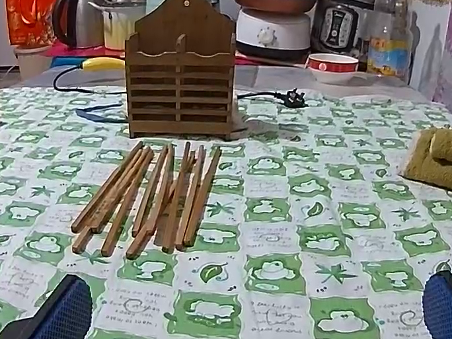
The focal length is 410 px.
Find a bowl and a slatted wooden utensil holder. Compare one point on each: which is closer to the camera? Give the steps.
Bowl: pixel (332, 68), depth ≈ 91.2 cm
Slatted wooden utensil holder: pixel (182, 47), depth ≈ 50.9 cm
Comparison: 50.9 < 91.2
Answer: slatted wooden utensil holder
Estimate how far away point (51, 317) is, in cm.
8.7
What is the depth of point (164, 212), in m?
0.37
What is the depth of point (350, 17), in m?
1.06
